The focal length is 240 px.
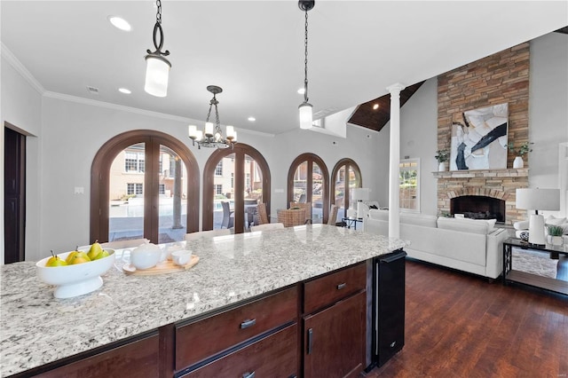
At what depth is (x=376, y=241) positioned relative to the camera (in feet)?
6.20

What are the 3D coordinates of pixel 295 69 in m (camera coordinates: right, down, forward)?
(0.13, -1.37, 2.75)

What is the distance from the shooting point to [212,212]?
525cm

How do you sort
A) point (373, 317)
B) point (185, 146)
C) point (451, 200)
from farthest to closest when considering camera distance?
point (451, 200), point (185, 146), point (373, 317)

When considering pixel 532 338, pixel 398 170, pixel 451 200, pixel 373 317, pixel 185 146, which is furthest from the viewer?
pixel 451 200

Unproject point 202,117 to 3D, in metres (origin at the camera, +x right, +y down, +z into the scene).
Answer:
(-1.61, -1.41, 4.73)

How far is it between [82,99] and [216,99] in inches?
85.5

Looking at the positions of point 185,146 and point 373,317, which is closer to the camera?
point 373,317

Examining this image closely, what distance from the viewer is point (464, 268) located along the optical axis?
3.47 meters

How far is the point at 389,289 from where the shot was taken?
177 cm

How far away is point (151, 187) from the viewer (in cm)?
446

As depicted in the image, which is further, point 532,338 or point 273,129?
point 273,129

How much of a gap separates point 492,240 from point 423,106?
627 cm

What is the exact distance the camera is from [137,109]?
4.25 m

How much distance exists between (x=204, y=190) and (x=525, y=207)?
534 cm

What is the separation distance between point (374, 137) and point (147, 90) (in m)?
9.14

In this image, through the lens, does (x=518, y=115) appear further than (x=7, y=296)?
Yes

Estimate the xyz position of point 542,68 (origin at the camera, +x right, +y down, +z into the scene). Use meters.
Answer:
(6.27, -2.91, 5.80)

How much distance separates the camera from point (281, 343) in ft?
3.98

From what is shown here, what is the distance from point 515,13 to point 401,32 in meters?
0.79

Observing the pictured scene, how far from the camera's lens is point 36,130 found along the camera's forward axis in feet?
11.1

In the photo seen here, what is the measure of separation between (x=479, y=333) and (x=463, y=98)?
7207 mm

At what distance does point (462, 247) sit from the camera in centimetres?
346
